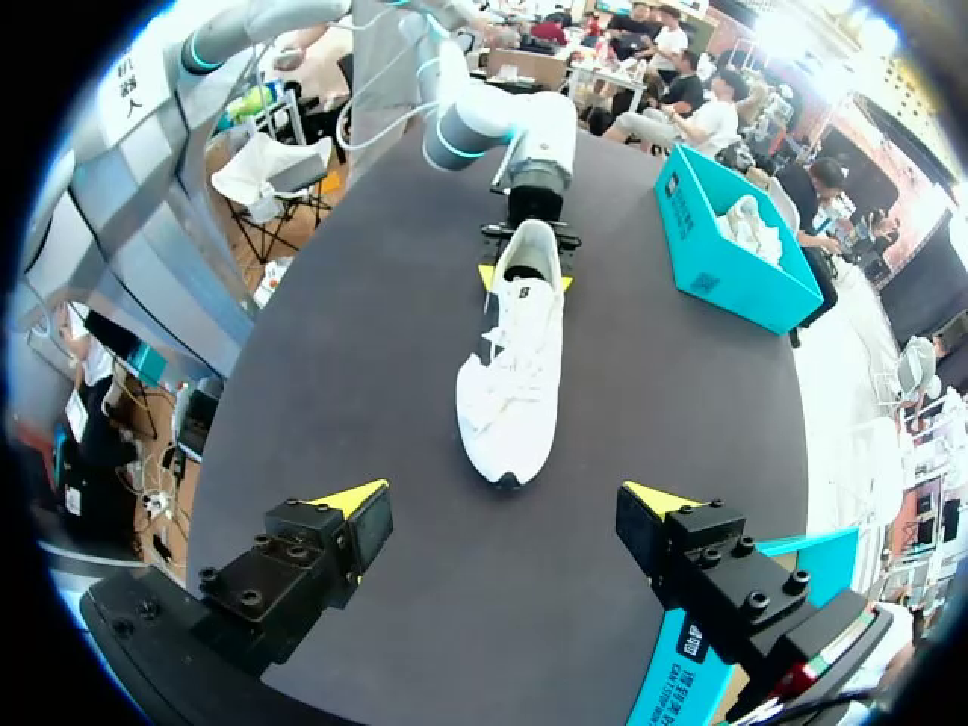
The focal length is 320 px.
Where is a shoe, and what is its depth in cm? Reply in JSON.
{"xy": [508, 378], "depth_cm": 29.8}
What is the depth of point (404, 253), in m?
0.45
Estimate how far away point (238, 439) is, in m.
0.30
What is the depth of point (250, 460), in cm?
29.5
